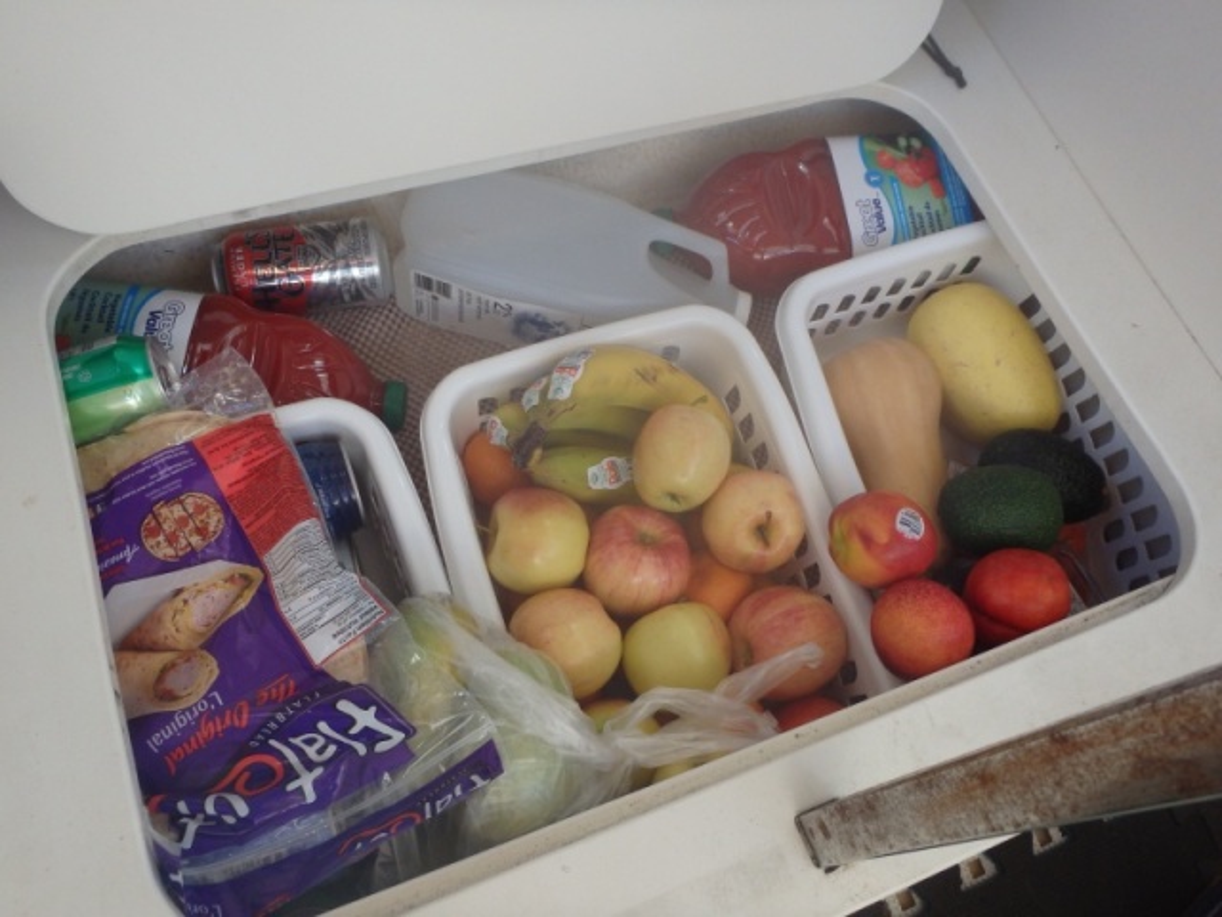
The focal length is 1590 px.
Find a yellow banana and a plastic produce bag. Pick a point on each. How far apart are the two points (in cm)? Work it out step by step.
Yellow banana: at (610, 390), depth ≈ 106.0 cm
Plastic produce bag: at (526, 738), depth ≈ 93.3 cm
Offset across the image ≈ 21.5 cm
Depth offset = 106.0 - 93.3 = 12.7 cm
Straight-line distance = √(offset across the image² + depth offset²) = √(21.5² + 12.7²) = 25.0 cm
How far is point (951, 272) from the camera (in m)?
1.143
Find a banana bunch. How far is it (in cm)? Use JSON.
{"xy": [594, 419], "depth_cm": 108.7}
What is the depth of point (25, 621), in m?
0.854
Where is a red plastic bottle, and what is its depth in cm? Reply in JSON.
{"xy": [235, 327], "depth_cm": 111.6}
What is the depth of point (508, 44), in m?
0.926
